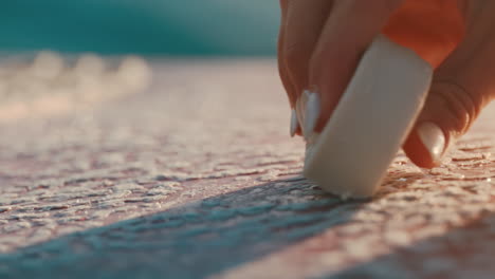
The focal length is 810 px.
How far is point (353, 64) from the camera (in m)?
0.264
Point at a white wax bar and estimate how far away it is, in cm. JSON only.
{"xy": [369, 122], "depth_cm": 25.7}
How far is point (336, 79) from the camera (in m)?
0.263
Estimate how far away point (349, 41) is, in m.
0.264
